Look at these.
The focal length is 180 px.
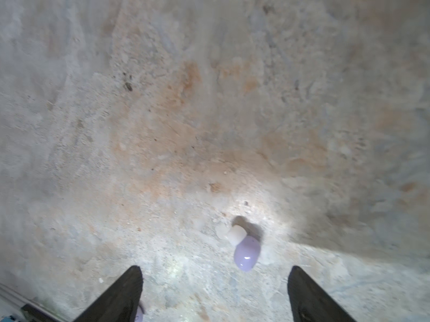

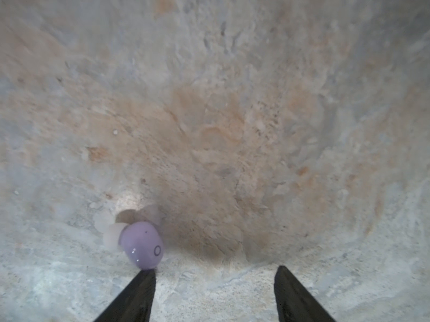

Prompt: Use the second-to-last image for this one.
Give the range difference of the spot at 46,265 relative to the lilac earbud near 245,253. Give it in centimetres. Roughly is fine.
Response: It's 14cm deeper.

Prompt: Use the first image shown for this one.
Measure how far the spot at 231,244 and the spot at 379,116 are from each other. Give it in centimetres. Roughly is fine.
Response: The distance is about 10cm.

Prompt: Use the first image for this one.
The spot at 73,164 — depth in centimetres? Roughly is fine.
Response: Approximately 16cm.

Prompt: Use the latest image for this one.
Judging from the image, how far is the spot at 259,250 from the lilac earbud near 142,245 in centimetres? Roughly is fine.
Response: Just about 6cm.

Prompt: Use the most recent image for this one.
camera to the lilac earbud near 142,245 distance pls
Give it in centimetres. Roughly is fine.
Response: Somewhere near 8cm.

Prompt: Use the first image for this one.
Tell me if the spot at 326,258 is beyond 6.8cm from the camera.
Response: Yes

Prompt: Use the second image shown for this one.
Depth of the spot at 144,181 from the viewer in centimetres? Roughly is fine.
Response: Looks like 8cm.

